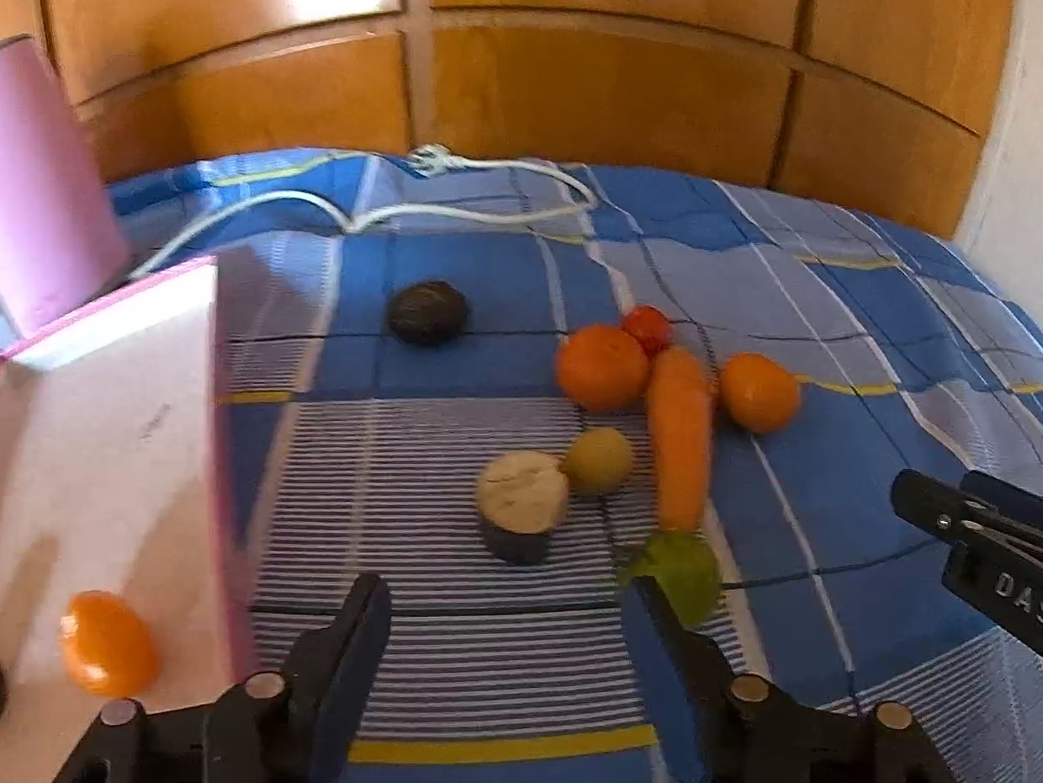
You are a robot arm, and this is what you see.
Question: Which is horizontally closer to the image's right edge, the carrot or the orange fruit at 108,643?
Answer: the carrot

Question: To make the red tomato at 648,327's bounding box enclose the orange fruit at 108,643 as well, do you extend it on the right or left side?
Answer: left

Question: If a tool sweeps the red tomato at 648,327 rightward in the camera image, does the red tomato at 648,327 get closer to the dark round fruit at 427,313?
Answer: no

Question: To place a cup beside the carrot on the side away from the dark round fruit at 427,313, should it go right or left of the carrot in the image?
Answer: right

